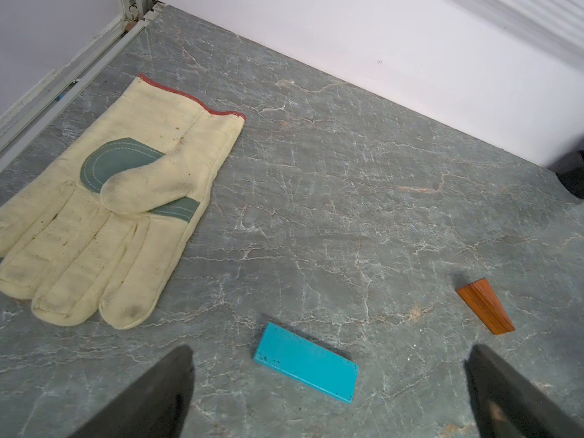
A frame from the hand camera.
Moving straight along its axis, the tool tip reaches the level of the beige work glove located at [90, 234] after 133 mm.
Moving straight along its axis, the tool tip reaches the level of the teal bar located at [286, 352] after 96 mm.
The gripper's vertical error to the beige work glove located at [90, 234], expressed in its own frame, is 39 mm down.
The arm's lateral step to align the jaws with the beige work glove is 194 mm to the left.
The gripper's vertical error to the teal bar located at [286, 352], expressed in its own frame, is 126 mm down.
